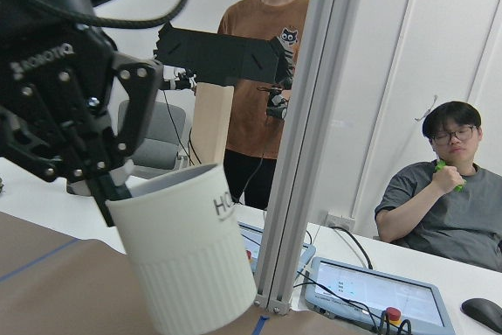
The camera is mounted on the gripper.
1. Check whether the width of the cup is under 3 cm. (Y/N)
N
